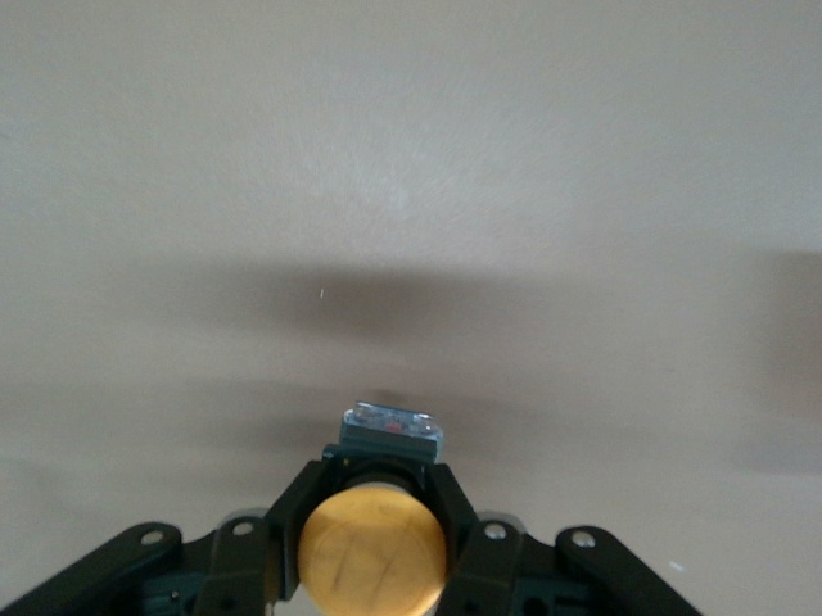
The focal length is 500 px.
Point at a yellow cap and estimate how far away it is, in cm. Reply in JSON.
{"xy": [373, 544], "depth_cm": 12.4}
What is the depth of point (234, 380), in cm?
23.1
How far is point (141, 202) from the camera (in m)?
0.218
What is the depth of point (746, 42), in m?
0.218
